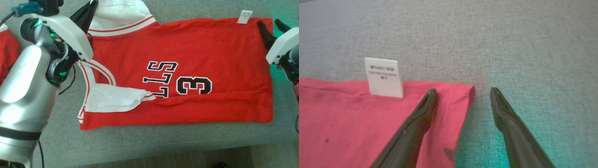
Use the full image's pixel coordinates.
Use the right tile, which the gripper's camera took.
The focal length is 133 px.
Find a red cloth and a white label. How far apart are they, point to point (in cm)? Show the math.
Red cloth: pixel (342, 124), depth ≈ 10.4 cm
White label: pixel (384, 77), depth ≈ 10.0 cm
Difference in the image plane ≈ 5.4 cm
Depth difference = 10.4 − 10.0 = 0.4 cm
Distance = √(difference in the image plane² + depth difference²) = √(5.4² + 0.4²) = 5.4 cm
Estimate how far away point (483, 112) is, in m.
0.10
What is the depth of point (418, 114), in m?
0.08
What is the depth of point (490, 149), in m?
0.09
